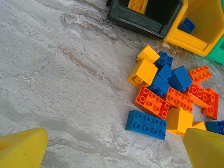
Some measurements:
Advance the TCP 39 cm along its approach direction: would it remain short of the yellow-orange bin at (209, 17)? Nope.
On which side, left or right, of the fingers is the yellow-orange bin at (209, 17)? Right.
